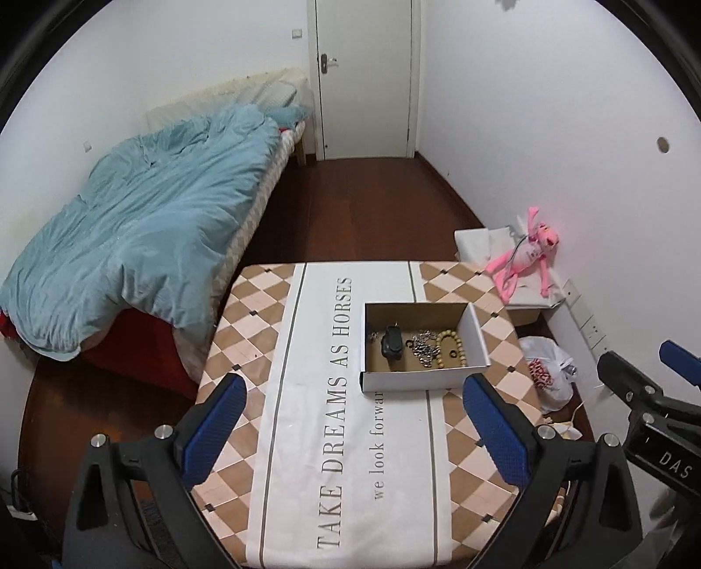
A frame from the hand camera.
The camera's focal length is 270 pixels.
The surface at x=350, y=247 appears at a camera distance of 1.34 m.
The surface at x=213, y=423 lies at roughly 0.08 m from the camera.
distance from the surface at x=302, y=175 to the surface at x=350, y=247 is roughly 1.08 m
Looking through the camera, the surface at x=416, y=111 is about 1.94 m away.
Of the surface at x=395, y=151 and the surface at x=200, y=168, the one sitting further away is the surface at x=395, y=151.
